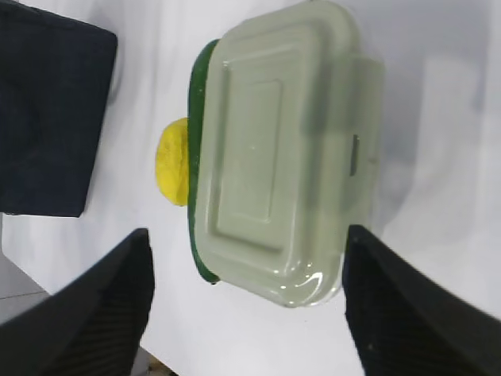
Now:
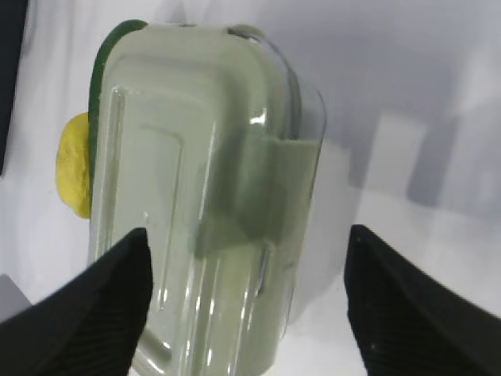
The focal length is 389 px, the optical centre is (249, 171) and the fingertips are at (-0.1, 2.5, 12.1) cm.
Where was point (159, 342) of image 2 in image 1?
[270, 247]
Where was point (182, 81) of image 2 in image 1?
[282, 37]
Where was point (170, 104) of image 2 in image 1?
[272, 57]
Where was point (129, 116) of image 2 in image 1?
[236, 80]
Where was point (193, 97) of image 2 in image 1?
[291, 45]
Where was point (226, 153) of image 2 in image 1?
[320, 77]
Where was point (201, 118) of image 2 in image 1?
[297, 59]
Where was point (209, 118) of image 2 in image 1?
[304, 56]
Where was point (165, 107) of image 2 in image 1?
[268, 61]
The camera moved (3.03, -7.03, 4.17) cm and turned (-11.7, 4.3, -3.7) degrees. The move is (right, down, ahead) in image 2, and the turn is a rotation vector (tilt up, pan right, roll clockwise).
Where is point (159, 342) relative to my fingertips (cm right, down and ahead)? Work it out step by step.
Same point in image 1: (270, 247)
Lens distortion: small
Without the rotation = (270, 247) rotated by (11.7, -4.3, 3.7) degrees = (238, 167)
Disparity in y = 167 − 342 = -175 px
Pixels from centre = 167 − 171 = -4 px
Depth = (focal length × move down − pixels from centre × move ahead) ÷ disparity = (389 × (-7.03) − (-4) × 4.17) ÷ (-175) = (-2734.67 − (-16.68)) ÷ (-175) = -2717.99 ÷ (-175) = 15.5 cm
Right of the camera = (x − centre x) × depth ÷ focal length = (159 − 249) × 15.5 ÷ 389 = -3.6 cm
Down from the camera = (y − centre y) × depth ÷ focal length = (342 − 171) × 15.5 ÷ 389 = 6.8 cm
Offset = (right, down, depth) − fingertips = (-3.6, 6.8, 15.5) − (-0.1, 2.5, 12.1) = (-3.5, 4.3, 3.4) cm
Between the fingers? no
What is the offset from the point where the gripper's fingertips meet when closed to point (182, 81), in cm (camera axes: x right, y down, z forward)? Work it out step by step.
Same point in image 1: (282, 37)
Lens distortion: small
Without the rotation = (282, 37) rotated by (11.7, -4.3, 3.7) degrees = (267, -57)
Disparity in y = -57 − 81 = -138 px
Pixels from centre = -57 − 171 = -228 px
Depth = (focal length × move down − pixels from centre × move ahead) ÷ disparity = (389 × (-7.03) − (-228) × 4.17) ÷ (-138) = (-2734.67 − (-950.76)) ÷ (-138) = -1783.91 ÷ (-138) = 12.9 cm
Right of the camera = (x − centre x) × depth ÷ focal length = (182 − 249) × 12.9 ÷ 389 = -2.2 cm
Down from the camera = (y − centre y) × depth ÷ focal length = (81 − 171) × 12.9 ÷ 389 = -3.0 cm
Offset = (right, down, depth) − fingertips = (-2.2, -3.0, 12.9) − (-0.1, 2.5, 12.1) = (-2.1, -5.5, 0.8) cm
Between the fingers? no
